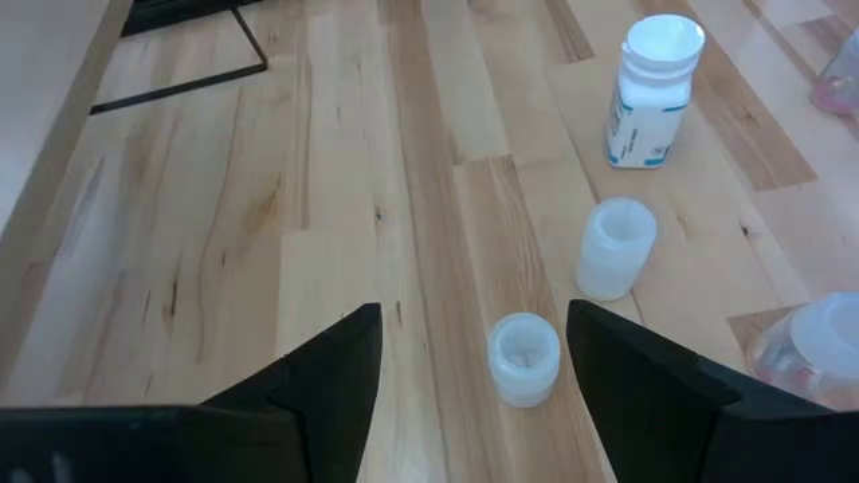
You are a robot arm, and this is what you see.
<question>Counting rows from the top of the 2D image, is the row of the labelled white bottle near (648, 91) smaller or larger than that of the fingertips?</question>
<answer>smaller</answer>
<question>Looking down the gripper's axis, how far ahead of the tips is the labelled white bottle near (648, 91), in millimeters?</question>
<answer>160</answer>
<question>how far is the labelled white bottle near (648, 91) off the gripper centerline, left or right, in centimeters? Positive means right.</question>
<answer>10.9</answer>
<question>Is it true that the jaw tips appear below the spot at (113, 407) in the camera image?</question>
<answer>no</answer>
